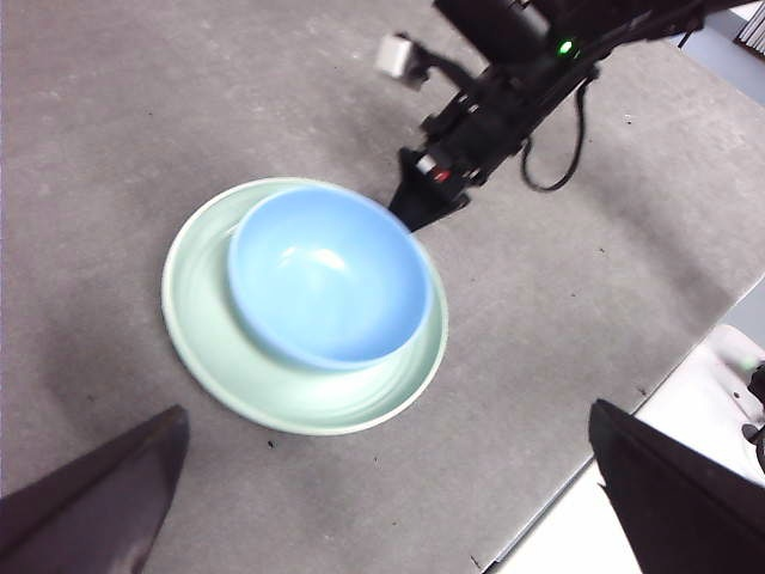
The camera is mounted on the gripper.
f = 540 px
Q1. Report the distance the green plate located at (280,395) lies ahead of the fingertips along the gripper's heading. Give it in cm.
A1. Still 21.7 cm.

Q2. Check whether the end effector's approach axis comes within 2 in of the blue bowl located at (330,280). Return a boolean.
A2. false

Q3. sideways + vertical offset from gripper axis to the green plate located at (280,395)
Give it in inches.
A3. Aligning the claw with the green plate located at (280,395) in the end effector's frame takes 3.0 in to the left and 5.0 in down.

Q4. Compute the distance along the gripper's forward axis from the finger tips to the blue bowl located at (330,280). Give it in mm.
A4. Still 297 mm.

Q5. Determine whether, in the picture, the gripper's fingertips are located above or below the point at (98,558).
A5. The gripper's fingertips appear above the point at (98,558) in the picture.

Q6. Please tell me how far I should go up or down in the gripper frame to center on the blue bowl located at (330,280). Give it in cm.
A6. The gripper's vertical error to the blue bowl located at (330,280), expressed in its own frame, is 7.3 cm down.

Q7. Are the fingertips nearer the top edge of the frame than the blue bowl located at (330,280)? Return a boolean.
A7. False.

